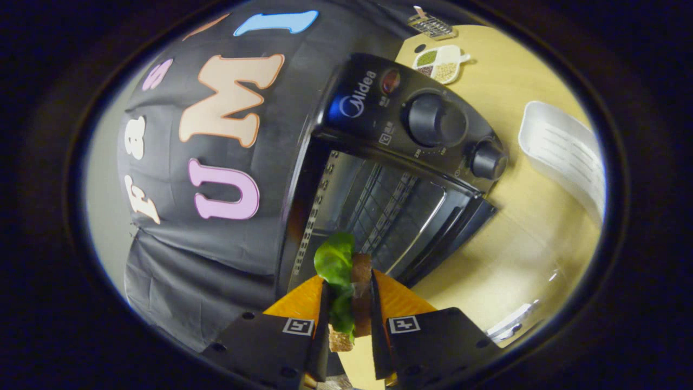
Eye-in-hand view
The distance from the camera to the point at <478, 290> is 143 millimeters.
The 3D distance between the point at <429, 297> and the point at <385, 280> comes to 154 millimeters.
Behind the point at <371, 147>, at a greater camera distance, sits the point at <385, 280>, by 26 millimeters.
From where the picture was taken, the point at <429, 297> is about 202 millimeters away.
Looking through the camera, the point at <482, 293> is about 136 millimeters away.
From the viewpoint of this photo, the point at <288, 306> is 81 millimeters away.
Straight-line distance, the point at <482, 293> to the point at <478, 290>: 9 millimeters.
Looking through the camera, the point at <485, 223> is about 160 millimeters away.
